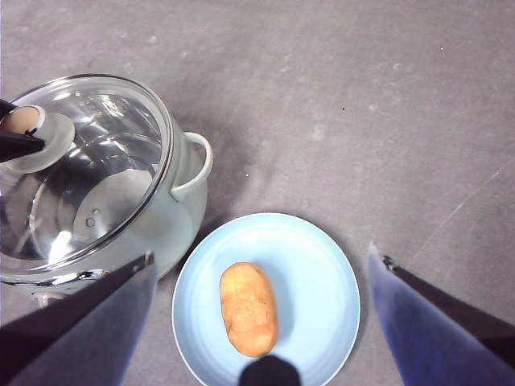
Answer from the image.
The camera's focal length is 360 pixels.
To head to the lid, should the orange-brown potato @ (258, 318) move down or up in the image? up
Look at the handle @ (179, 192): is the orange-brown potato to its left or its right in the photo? right
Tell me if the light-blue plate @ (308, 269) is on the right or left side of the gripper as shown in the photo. right
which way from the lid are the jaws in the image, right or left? right
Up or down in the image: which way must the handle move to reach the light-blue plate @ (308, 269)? down
